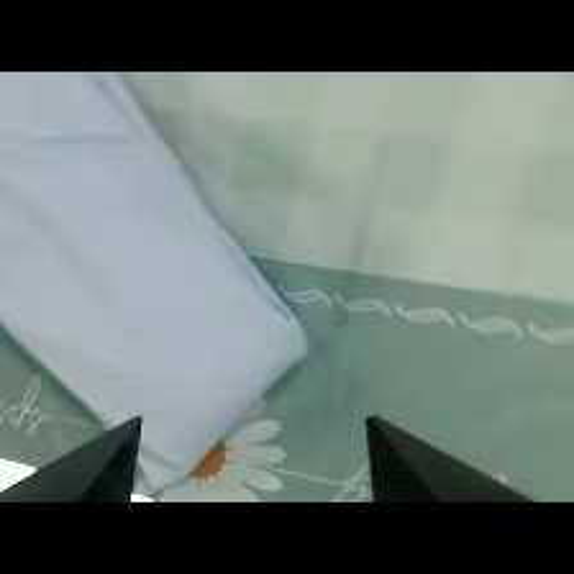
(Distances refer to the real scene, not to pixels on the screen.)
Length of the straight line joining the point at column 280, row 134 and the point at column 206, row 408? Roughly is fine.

0.18 metres

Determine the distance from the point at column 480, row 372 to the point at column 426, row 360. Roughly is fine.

0.03 metres

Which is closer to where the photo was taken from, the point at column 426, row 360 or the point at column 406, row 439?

the point at column 406, row 439

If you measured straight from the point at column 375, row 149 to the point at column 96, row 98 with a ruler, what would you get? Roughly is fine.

0.18 metres

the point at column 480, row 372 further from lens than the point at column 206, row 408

no

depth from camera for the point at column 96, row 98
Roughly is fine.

0.38 metres

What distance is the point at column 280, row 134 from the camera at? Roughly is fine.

0.35 metres

